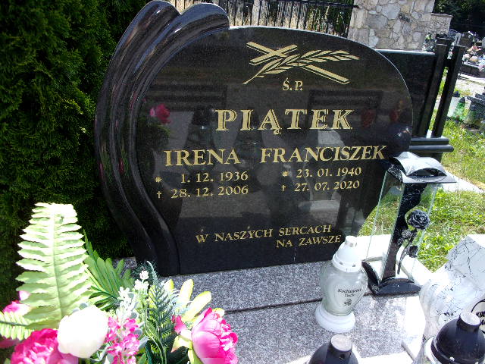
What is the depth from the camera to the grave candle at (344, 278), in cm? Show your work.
Edges: (348, 235), (337, 333)
Physical size across the line of sight ≈ 29.5 cm
Size in pixels = √((348 - 337)² + (333 - 235)²) = 99 px
Focal length ≈ 390 px
Distance from the camera = focal length · physical size / size in pixels = 390 · 29.5 / 99 = 116.2 cm
